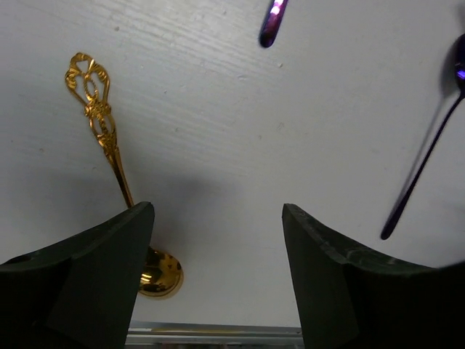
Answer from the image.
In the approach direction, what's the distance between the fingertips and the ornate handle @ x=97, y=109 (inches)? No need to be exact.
Something like 3 in.
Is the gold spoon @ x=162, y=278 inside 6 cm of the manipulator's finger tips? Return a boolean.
false
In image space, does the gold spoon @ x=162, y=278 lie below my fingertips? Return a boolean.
True.
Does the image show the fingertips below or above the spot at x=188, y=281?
The fingertips appear above the spot at x=188, y=281 in the image.
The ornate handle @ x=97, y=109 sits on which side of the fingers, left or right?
I'm going with left.
